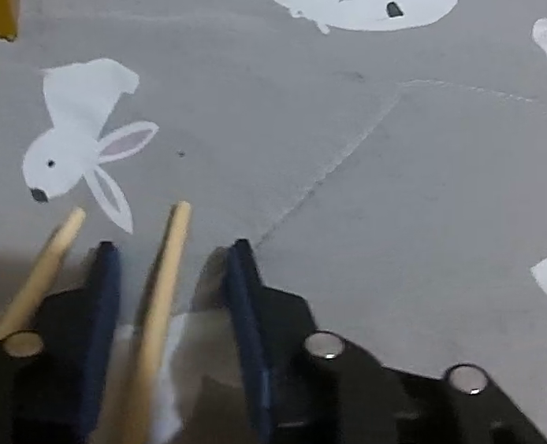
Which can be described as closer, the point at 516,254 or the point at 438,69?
the point at 516,254

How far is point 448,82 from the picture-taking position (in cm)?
18.3

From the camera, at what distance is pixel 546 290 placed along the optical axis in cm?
14.5

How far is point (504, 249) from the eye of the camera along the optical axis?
0.490 feet

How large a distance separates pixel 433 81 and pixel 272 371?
0.142 m

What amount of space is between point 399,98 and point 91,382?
5.62 inches

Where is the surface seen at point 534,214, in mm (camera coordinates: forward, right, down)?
(159, 96, 2)

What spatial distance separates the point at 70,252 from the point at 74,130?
0.042 meters

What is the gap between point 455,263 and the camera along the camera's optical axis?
14.4cm

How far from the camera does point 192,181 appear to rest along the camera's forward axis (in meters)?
0.141

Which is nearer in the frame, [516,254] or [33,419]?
[33,419]

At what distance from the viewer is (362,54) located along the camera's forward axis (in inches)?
7.10

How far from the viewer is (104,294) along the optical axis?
0.328 ft

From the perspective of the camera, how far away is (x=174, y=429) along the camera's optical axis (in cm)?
10.8

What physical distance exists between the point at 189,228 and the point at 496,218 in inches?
4.04

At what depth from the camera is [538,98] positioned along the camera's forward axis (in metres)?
0.192

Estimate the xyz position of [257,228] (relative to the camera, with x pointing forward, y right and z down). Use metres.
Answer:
(0.138, -0.004, 0.002)

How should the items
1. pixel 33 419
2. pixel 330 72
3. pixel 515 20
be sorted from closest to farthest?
pixel 33 419 < pixel 330 72 < pixel 515 20

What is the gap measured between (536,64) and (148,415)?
0.218 metres

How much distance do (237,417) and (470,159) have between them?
0.116 metres

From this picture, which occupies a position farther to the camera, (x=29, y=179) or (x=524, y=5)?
(x=524, y=5)

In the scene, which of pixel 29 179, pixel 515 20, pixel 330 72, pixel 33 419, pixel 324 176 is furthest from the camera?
pixel 515 20

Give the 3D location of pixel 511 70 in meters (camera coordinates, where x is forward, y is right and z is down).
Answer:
(0.197, 0.113, -0.062)
